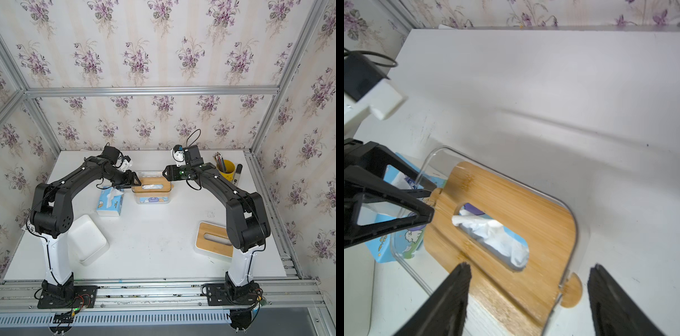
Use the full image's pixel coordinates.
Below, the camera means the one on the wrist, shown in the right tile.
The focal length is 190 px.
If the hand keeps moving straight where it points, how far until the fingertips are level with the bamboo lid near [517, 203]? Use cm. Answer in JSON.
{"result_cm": 8.3}
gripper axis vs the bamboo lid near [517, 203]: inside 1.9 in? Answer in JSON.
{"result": true}
